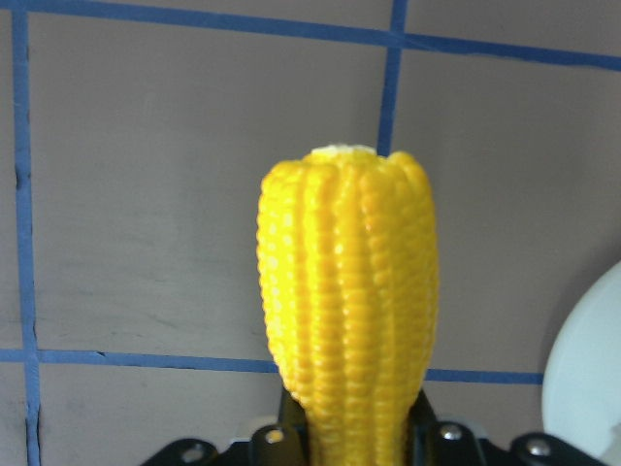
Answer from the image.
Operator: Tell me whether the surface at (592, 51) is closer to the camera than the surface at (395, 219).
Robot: No
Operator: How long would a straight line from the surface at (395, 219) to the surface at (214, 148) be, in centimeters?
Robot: 21.2 centimetres
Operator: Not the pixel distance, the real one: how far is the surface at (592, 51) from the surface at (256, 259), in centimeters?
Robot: 27.2 centimetres
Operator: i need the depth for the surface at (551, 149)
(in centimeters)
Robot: 31.7 centimetres
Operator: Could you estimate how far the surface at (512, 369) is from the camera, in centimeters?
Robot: 34.8 centimetres
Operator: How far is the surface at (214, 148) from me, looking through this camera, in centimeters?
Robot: 30.3 centimetres
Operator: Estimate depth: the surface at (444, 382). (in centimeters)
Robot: 34.8 centimetres
